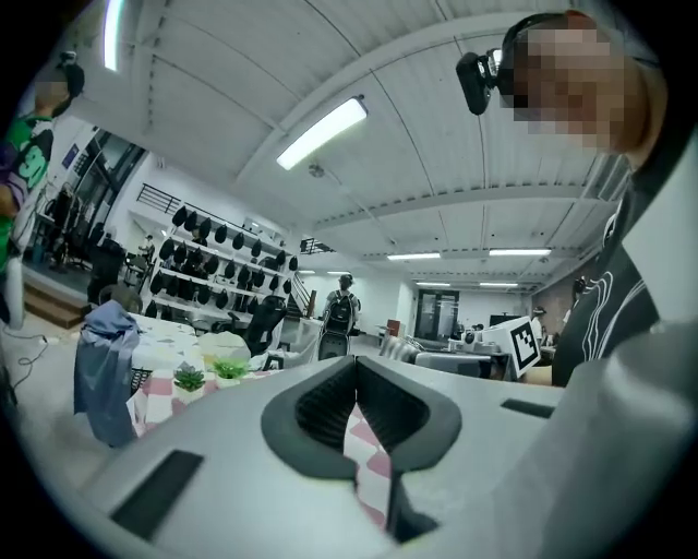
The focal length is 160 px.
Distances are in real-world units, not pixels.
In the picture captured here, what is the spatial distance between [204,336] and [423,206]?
349.2 cm

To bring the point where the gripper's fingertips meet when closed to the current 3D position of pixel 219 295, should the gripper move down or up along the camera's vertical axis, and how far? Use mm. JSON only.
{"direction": "down", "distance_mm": 187}

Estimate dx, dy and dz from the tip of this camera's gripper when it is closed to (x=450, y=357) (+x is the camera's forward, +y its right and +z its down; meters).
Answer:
(0.036, 0.095, 0.030)

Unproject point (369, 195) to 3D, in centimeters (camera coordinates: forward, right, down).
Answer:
(247.4, 28.0, -130.0)

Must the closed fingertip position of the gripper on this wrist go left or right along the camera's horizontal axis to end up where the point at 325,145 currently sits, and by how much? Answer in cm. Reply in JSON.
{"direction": "left", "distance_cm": 32.3}

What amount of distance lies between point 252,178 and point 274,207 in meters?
0.733

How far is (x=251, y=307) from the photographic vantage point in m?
2.235

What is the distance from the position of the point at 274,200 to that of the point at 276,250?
1.198m

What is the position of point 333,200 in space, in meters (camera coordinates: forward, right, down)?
(2.752, -0.328, -1.360)

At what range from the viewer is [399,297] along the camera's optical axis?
5.090 meters

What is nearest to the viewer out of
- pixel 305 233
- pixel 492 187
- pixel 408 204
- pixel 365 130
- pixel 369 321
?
pixel 365 130

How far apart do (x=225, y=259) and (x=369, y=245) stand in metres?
3.293

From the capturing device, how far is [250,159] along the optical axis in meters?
1.740

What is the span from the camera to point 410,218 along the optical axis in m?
2.816

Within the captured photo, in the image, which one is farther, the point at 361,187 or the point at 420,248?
the point at 420,248

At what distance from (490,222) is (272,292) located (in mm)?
3896

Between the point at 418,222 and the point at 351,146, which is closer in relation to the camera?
the point at 351,146

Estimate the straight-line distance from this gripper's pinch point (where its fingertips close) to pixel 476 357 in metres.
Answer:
0.138

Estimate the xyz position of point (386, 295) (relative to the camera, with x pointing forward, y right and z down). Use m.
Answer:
(5.319, 1.149, 0.606)

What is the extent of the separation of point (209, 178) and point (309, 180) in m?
1.700

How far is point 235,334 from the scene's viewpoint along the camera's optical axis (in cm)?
170.3

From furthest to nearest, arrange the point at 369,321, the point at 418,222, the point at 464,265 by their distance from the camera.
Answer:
the point at 369,321 > the point at 464,265 > the point at 418,222

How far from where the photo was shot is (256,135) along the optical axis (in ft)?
4.903

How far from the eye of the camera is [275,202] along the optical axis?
2.978 metres

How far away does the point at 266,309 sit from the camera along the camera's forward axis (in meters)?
1.798

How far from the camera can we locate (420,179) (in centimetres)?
190.6

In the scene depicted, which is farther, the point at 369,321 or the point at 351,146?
the point at 369,321
